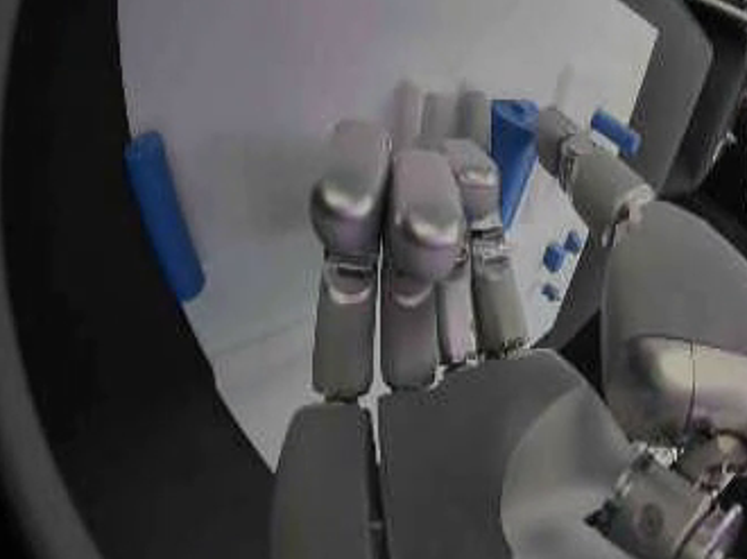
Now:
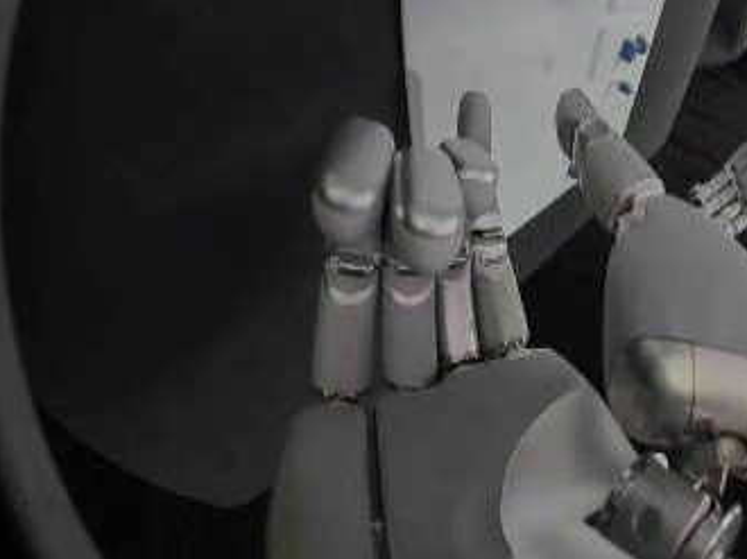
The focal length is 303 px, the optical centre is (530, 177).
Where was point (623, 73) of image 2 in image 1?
[548, 277]
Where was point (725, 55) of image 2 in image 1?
[687, 185]
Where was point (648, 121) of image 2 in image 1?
[591, 288]
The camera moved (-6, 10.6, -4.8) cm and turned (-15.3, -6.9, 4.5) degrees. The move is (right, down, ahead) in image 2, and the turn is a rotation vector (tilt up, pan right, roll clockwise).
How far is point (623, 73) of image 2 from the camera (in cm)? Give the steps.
Match in image 1: (548, 277)
Lens distortion: too large to triangulate
Estimated depth ≈ 39.7 cm
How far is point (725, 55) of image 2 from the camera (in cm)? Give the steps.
Match in image 1: (687, 185)
Lens distortion: too large to triangulate
Estimated depth ≈ 123.0 cm
